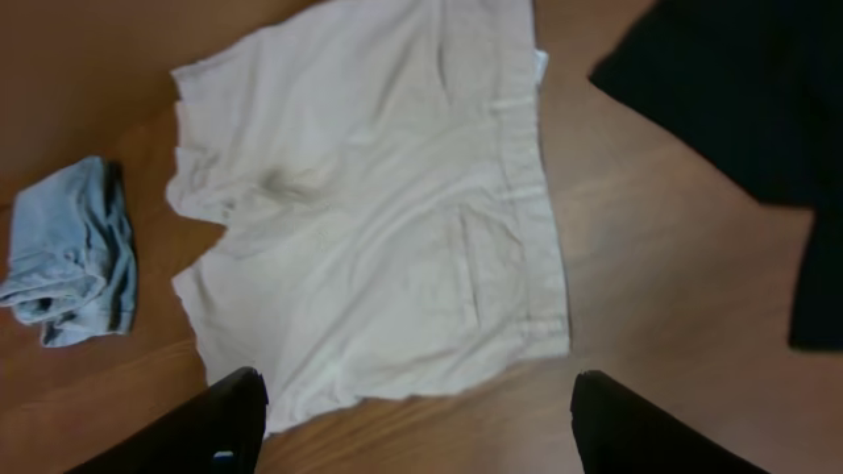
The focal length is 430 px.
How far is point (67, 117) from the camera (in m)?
0.640
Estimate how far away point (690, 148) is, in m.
0.411
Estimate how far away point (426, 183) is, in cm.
51.0
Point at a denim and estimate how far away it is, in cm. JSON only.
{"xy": [69, 290], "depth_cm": 66.9}
